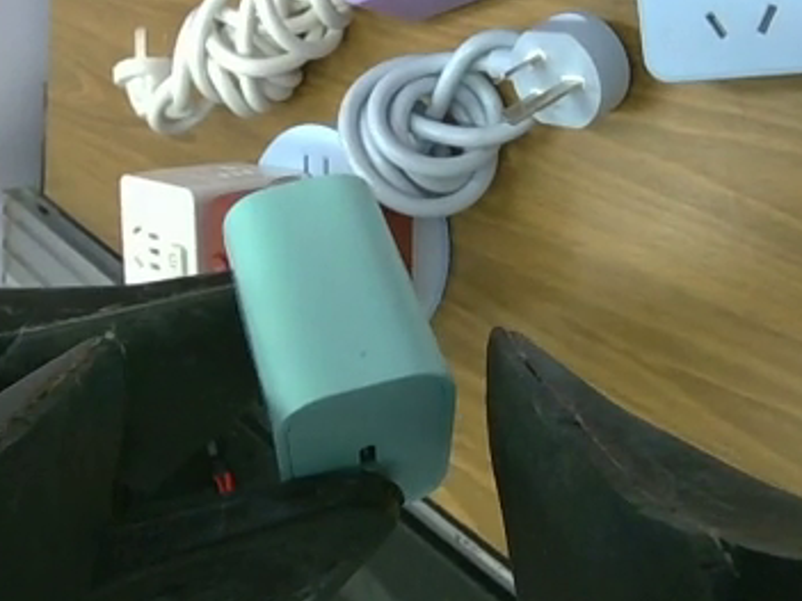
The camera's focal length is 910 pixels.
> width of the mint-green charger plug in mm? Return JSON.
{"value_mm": 26}
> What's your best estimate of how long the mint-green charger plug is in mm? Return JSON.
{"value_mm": 48}
